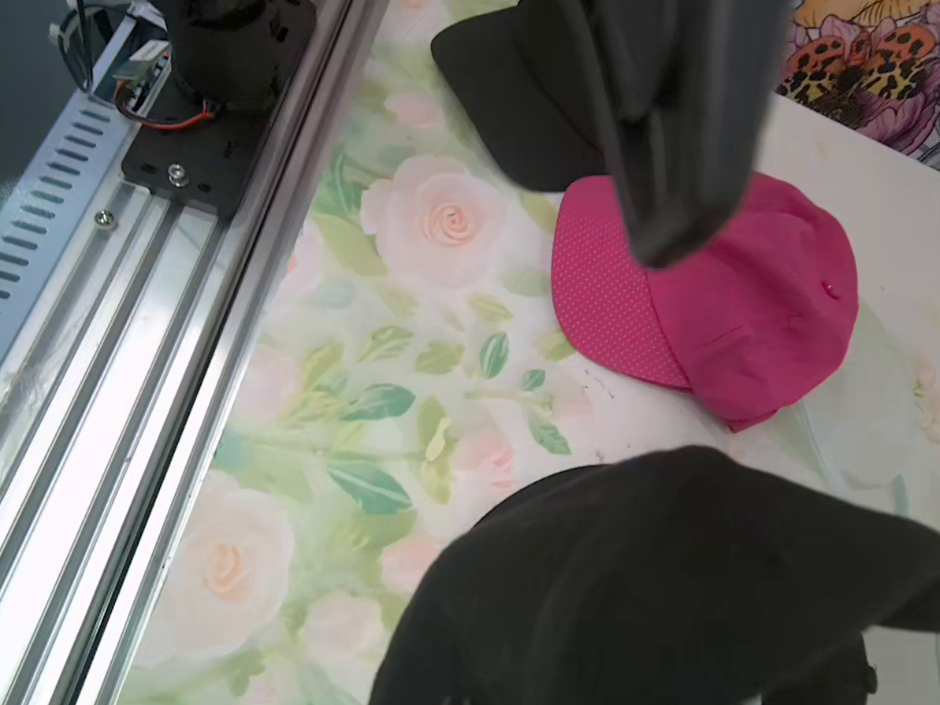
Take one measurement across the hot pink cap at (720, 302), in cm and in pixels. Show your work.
Actual size: about 22.0 cm
Edge pixels: (554, 304), (857, 301)
Apparent size = sqrt((857 - 554)^2 + (304 - 301)^2) = 303 px
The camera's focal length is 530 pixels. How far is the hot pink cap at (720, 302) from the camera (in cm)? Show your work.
Distance from the camera = focal length * actual size / apparent size = 530 * 22.0 / 303 = 38.5 cm
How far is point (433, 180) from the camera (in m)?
0.409
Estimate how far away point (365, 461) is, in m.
0.329
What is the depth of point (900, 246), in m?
0.540
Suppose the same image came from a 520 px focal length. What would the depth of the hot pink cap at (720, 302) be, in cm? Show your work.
Distance from the camera = focal length * actual size / apparent size = 520 * 22.0 / 303 = 37.8 cm
